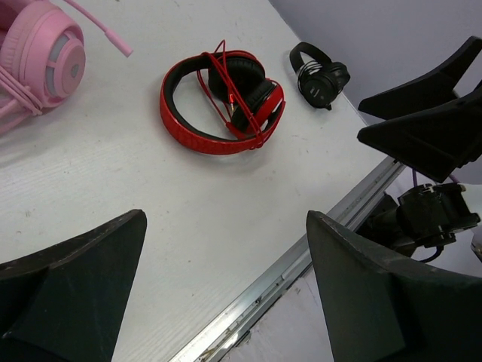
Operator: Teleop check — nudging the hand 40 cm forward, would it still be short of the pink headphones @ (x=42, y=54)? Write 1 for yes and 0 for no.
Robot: 0
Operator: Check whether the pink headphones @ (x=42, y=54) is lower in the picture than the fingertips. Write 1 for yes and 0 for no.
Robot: 0
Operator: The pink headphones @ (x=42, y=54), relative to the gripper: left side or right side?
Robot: Left
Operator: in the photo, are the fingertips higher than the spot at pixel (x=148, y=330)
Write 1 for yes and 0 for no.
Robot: 1
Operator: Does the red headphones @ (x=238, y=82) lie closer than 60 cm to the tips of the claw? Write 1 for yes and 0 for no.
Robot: 1
